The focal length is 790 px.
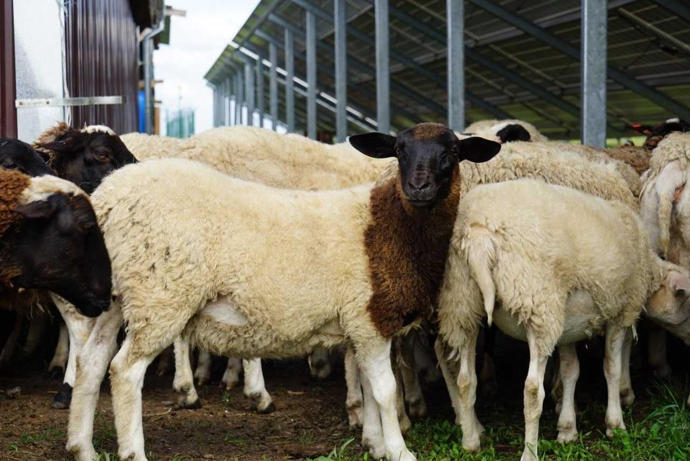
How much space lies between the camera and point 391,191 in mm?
4672

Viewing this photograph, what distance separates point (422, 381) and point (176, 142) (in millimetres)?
2925

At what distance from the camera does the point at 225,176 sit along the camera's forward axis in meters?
4.45

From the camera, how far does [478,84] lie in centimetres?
1917

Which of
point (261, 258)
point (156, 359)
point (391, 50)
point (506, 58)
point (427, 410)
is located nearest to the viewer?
point (261, 258)

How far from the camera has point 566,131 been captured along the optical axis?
19.8 meters

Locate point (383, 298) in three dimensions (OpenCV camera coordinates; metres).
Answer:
(0.21, 0.38, 4.35)

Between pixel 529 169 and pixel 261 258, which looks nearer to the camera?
pixel 261 258

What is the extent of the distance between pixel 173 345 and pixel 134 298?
2.73 m

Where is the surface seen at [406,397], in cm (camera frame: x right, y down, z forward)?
(42, 114, 538)

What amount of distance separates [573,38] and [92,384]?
11128 mm

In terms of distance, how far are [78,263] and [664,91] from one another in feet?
40.8

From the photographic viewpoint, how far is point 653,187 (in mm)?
5684

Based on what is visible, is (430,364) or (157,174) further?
(430,364)

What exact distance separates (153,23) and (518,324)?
58.0 feet

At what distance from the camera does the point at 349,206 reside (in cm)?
461

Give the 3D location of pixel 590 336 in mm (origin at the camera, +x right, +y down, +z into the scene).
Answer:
(1491, 646, 4812)

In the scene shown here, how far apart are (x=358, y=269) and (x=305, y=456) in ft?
3.70

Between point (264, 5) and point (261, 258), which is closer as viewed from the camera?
point (261, 258)

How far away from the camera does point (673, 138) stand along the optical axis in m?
5.79

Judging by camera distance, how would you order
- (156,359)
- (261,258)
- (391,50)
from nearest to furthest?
(261,258) → (156,359) → (391,50)

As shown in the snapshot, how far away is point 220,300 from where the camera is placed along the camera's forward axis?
413 centimetres

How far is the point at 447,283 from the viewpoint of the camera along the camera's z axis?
15.2ft
